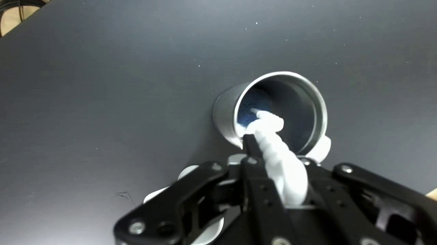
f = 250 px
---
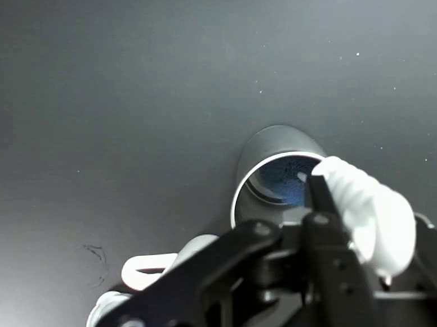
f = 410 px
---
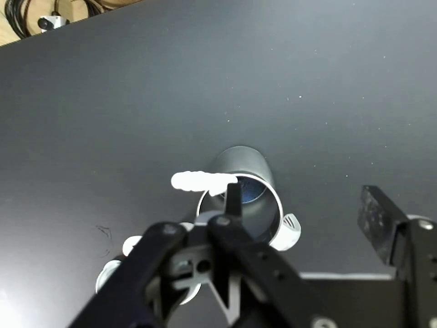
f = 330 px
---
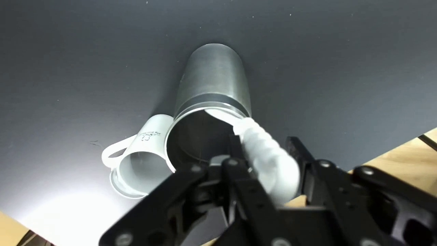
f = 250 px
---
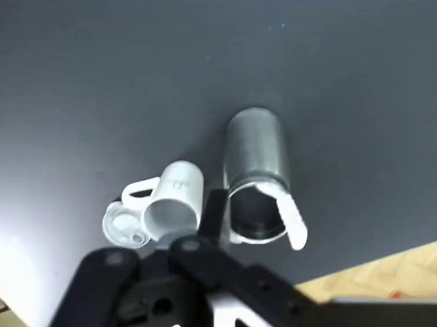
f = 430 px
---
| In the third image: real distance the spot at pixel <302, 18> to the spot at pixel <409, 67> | 0.187 m |
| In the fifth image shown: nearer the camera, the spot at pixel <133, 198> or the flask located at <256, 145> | The flask located at <256, 145> |
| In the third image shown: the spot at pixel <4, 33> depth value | 1.366 m |
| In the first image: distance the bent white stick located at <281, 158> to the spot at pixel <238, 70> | 0.332 m |
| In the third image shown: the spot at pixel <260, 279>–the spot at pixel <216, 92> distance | 0.479 m |
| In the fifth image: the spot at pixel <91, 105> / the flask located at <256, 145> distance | 0.291 m |
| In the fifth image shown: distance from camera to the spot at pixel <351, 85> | 0.650 m |
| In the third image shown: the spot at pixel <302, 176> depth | 0.552 m |
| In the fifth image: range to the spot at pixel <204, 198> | 0.753 m |
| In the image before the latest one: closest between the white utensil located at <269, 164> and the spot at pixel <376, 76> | The white utensil located at <269, 164> |
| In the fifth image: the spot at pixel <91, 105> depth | 0.695 m |
